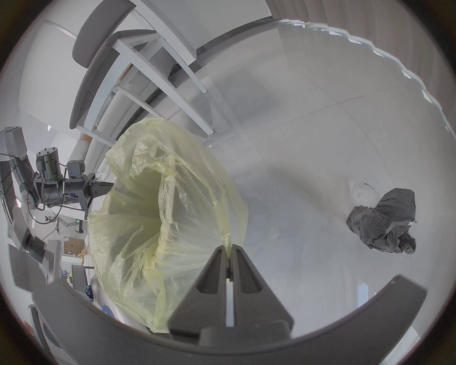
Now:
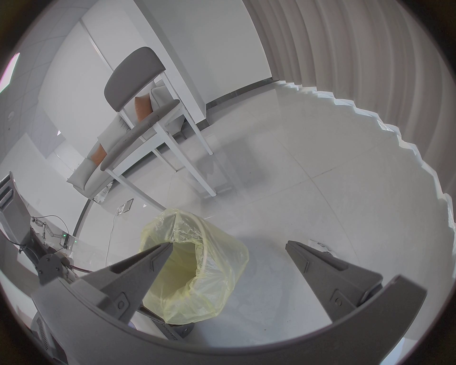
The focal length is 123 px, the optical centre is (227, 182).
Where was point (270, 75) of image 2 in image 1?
[269, 13]
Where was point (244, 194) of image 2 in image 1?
[249, 124]
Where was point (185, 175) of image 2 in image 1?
[176, 120]
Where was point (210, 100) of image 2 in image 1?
[200, 45]
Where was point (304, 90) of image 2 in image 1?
[311, 26]
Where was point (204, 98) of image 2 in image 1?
[192, 43]
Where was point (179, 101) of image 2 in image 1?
[155, 33]
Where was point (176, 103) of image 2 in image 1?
[150, 32]
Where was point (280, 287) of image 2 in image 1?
[310, 250]
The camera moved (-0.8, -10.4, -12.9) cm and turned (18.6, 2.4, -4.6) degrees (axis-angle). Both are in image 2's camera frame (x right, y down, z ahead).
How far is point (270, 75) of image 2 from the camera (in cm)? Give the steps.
In image 1: (269, 13)
Lens distortion: too large to triangulate
Depth by eye ~ 144.1 cm
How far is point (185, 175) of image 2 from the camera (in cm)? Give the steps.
In image 1: (176, 120)
Lens distortion: too large to triangulate
Depth by eye ~ 85.7 cm
